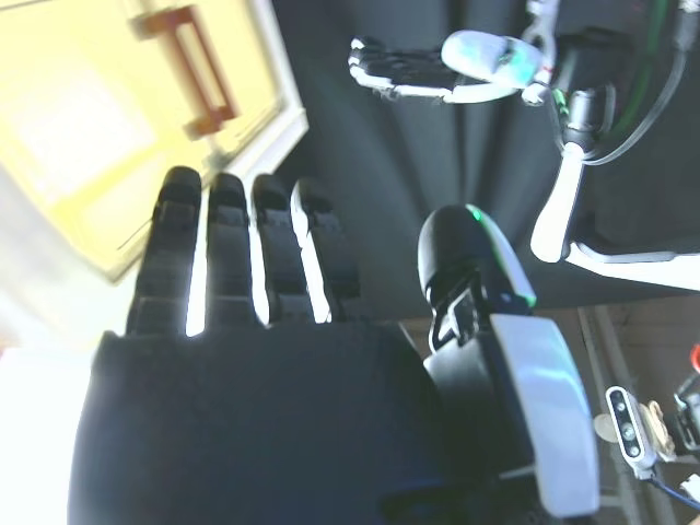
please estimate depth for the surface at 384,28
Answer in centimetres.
62.8 centimetres
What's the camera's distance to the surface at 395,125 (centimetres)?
73.2 centimetres
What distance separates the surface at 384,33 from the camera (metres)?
0.632 metres
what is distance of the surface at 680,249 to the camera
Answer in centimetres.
41.1 centimetres
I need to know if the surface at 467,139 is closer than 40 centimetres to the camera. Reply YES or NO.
NO
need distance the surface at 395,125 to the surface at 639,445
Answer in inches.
26.3 inches
